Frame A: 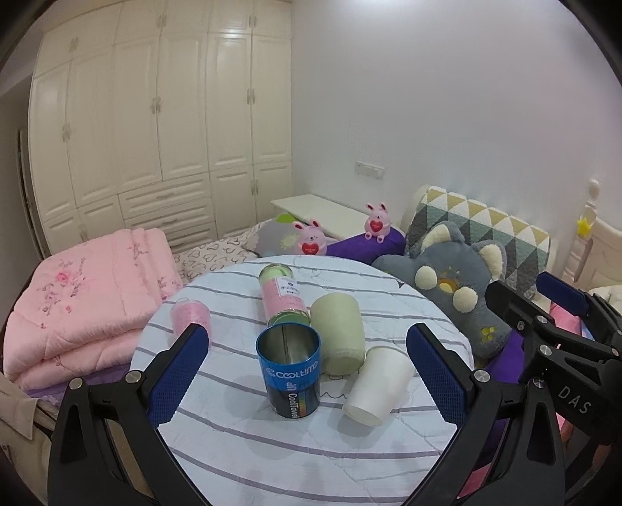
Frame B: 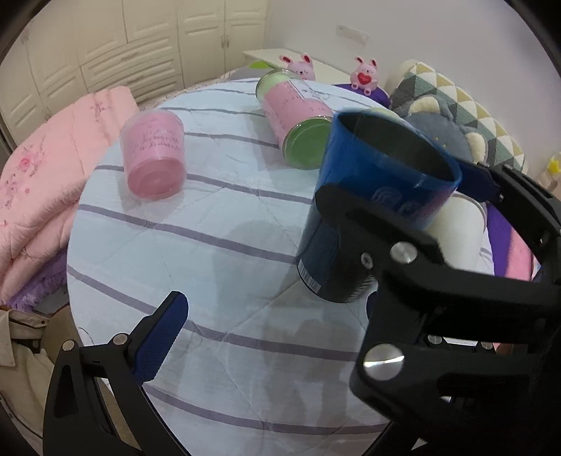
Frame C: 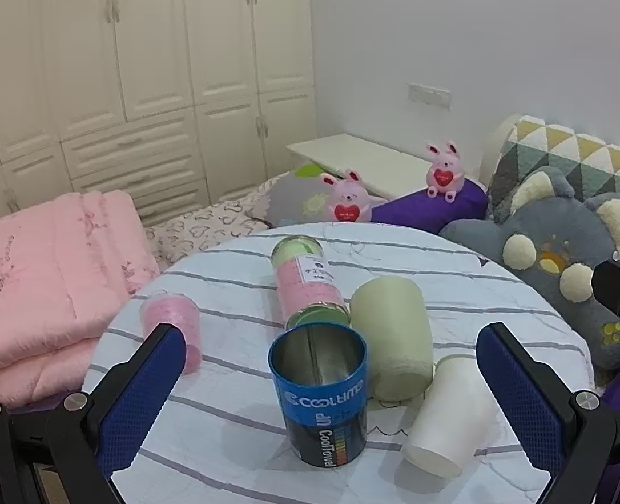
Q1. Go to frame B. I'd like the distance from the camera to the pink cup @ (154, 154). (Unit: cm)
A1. 14.6 centimetres

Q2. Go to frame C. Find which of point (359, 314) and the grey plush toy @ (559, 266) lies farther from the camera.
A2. the grey plush toy @ (559, 266)

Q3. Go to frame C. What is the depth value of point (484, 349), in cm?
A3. 10.2 centimetres

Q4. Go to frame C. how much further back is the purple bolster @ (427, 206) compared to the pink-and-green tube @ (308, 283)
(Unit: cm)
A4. 56.7 centimetres

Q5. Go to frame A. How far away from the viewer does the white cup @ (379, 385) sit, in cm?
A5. 23.3 centimetres

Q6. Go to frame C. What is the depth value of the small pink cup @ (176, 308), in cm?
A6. 35.0 centimetres

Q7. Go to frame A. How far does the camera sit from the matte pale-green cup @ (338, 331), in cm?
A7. 30.5 centimetres

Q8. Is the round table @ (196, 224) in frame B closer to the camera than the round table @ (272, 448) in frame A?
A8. yes

